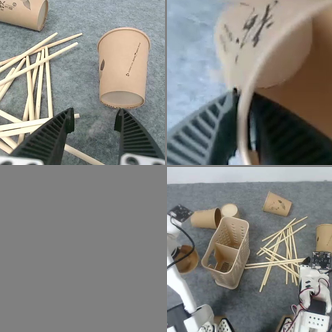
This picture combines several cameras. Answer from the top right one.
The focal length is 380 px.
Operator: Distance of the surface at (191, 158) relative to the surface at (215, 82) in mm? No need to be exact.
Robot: 171 mm
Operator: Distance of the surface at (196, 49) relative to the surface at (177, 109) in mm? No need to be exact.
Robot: 51 mm
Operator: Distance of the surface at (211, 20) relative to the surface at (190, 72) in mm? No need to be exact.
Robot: 43 mm
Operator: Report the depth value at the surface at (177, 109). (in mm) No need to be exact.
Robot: 286 mm
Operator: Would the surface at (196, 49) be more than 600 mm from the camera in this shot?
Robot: No
